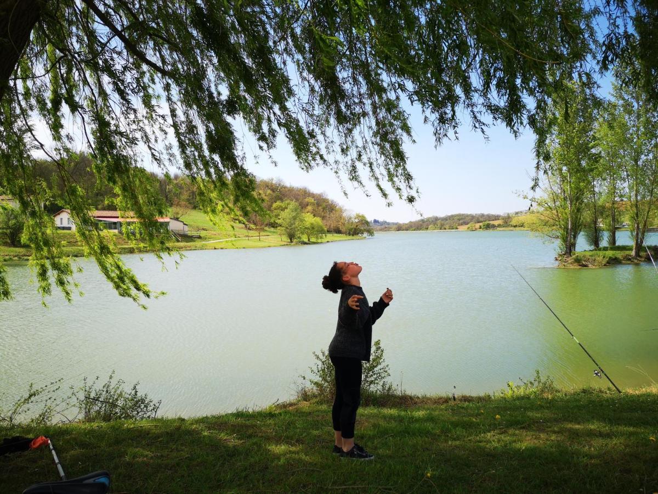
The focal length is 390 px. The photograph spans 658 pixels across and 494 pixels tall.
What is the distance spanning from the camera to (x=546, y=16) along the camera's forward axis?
2689mm

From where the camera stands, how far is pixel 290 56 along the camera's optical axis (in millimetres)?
3771

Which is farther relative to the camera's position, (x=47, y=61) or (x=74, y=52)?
(x=47, y=61)

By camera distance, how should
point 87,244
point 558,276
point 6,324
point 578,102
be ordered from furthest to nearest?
point 558,276 → point 6,324 → point 87,244 → point 578,102

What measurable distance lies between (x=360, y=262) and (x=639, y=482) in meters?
24.6

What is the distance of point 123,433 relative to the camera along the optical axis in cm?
338

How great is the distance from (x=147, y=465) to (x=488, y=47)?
3.51 meters

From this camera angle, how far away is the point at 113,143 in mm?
4188

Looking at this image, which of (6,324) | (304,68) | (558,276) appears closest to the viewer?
(304,68)

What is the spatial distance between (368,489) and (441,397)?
12.7 feet

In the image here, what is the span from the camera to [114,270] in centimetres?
468

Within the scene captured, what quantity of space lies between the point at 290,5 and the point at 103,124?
2.25 meters

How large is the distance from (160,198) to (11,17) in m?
2.61

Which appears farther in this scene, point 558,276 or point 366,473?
point 558,276

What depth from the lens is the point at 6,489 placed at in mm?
2352

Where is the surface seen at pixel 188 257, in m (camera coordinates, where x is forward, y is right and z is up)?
(33.09, -11.82, -0.90)

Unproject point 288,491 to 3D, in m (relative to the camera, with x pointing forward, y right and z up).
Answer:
(2.33, -0.24, -1.45)

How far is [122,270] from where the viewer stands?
4645 millimetres

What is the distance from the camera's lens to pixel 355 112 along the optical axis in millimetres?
3781

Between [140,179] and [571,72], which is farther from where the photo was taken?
[140,179]

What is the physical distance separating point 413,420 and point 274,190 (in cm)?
877

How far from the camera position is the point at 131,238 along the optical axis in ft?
15.6

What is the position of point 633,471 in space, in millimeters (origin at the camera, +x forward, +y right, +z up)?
(2361, 1834, -1349)
